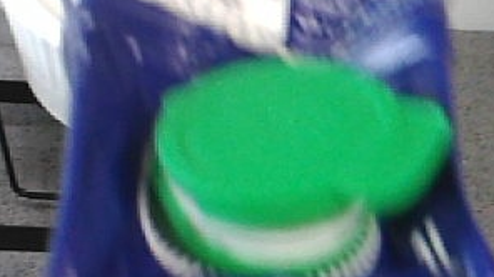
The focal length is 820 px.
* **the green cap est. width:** 3 cm
